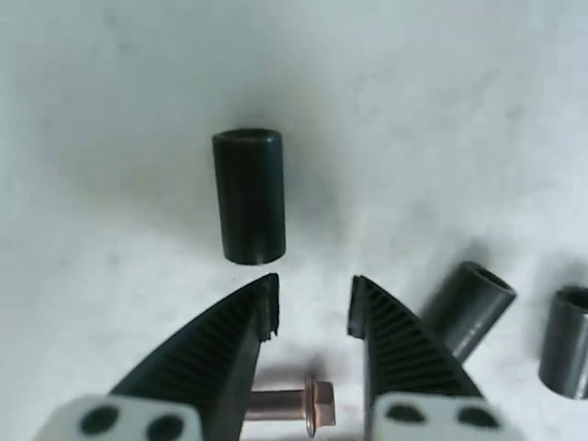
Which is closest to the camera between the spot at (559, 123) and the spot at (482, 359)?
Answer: the spot at (559, 123)
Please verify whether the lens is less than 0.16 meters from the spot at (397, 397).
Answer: yep
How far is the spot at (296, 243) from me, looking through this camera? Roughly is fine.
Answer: 0.13 meters
